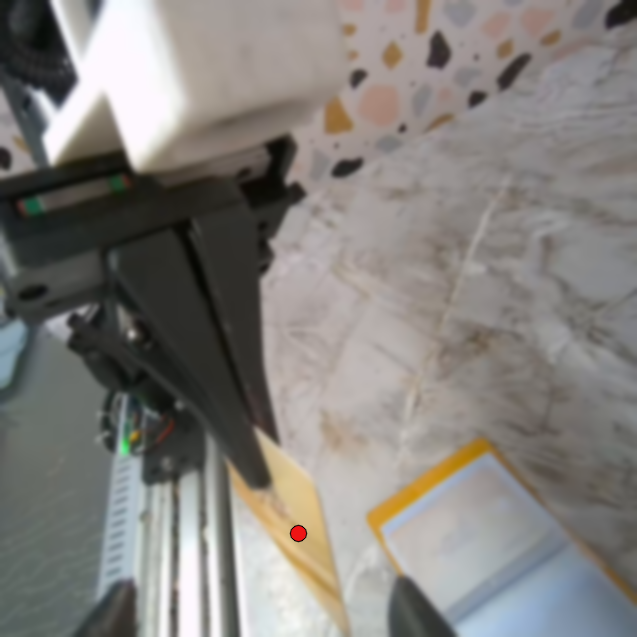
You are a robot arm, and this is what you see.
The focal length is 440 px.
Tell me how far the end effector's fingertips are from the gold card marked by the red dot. 4.3cm
